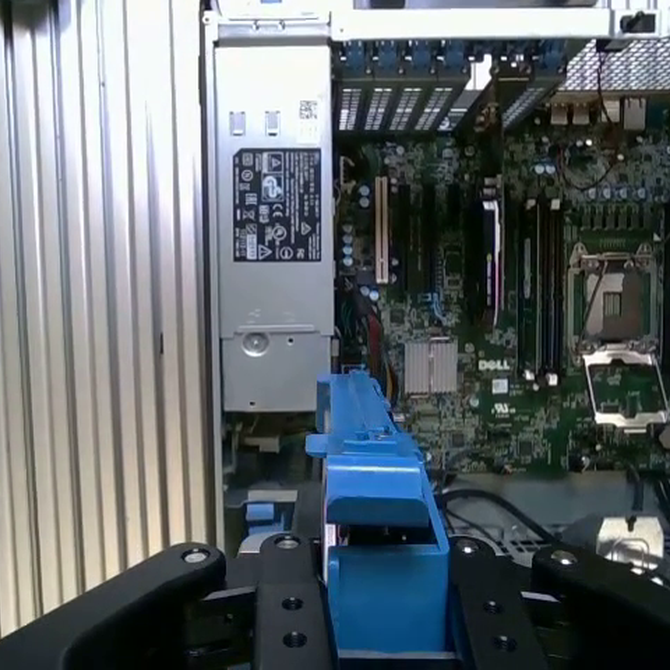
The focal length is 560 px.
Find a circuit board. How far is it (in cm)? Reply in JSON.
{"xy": [482, 289], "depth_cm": 40.1}
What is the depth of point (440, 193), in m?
0.462
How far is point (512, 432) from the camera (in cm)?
47.7
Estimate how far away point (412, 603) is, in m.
0.104
